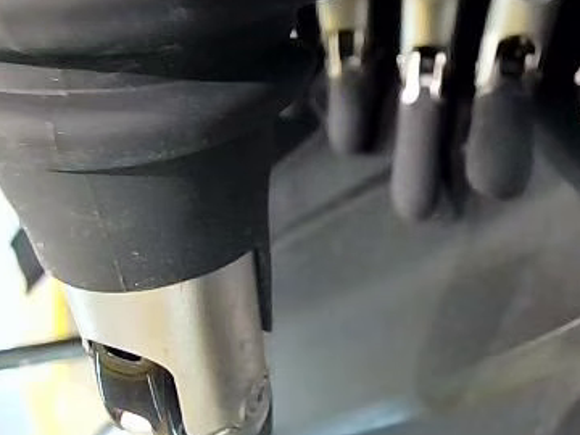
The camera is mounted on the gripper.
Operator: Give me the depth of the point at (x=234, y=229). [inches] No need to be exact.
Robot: 3 in
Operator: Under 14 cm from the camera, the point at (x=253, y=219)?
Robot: Yes
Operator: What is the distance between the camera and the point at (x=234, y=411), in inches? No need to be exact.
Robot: 3 in
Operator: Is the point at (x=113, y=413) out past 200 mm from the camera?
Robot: No
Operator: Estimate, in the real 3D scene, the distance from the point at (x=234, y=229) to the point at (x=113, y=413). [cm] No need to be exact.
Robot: 4 cm
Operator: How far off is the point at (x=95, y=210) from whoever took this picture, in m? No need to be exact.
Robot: 0.07 m
